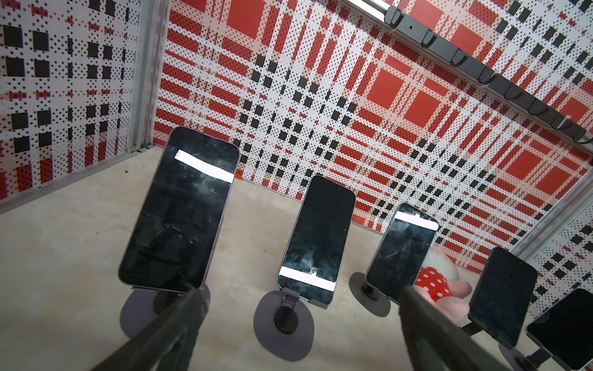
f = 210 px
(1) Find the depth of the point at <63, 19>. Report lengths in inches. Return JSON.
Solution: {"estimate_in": 11.8}
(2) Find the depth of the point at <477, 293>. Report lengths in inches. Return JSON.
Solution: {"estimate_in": 14.4}
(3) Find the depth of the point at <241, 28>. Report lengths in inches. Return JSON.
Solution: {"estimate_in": 18.4}
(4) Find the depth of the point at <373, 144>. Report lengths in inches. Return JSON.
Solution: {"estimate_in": 23.3}
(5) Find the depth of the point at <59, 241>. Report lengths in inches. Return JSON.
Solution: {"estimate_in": 9.7}
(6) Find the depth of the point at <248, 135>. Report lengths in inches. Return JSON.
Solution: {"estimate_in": 22.5}
